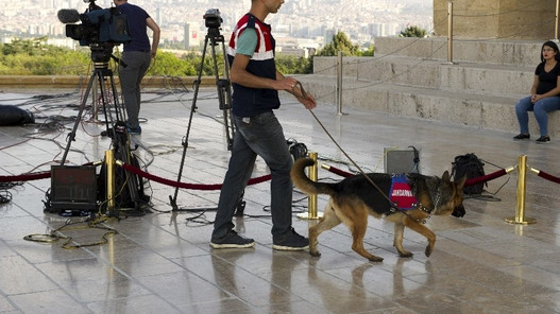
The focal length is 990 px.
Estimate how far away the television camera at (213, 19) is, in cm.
872.7
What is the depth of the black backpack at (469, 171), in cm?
866.4
